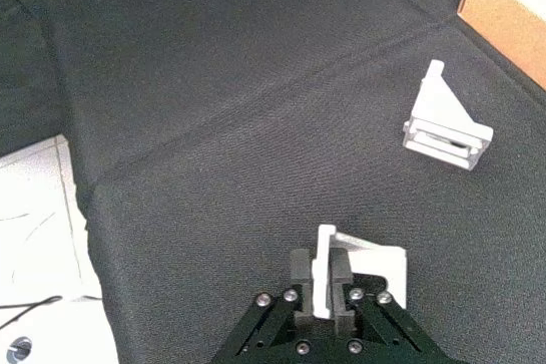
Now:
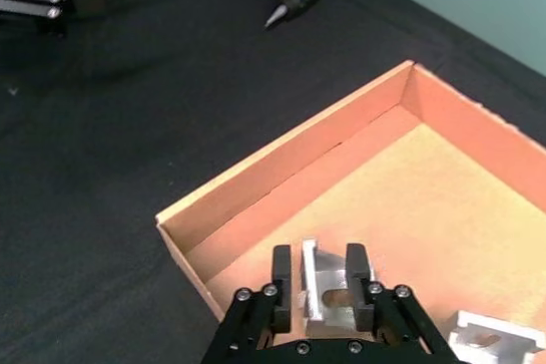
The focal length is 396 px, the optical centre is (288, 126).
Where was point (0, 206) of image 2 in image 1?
out of view
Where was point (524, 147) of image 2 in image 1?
out of view
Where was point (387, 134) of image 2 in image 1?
out of view
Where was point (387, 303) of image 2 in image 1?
on the gripper
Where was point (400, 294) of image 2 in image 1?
on the gripper
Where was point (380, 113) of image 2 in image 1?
out of view
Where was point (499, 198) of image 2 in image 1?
out of view
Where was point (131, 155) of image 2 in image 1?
out of view
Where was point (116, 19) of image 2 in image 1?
out of view
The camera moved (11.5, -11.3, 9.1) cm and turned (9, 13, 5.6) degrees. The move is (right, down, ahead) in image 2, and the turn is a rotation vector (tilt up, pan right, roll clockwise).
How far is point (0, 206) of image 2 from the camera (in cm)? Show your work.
In image 1: out of view, so can't triangulate
Depth by eye ≈ 23.2 cm
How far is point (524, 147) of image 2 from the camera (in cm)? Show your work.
In image 1: out of view, so can't triangulate
Depth by eye ≈ 24.2 cm
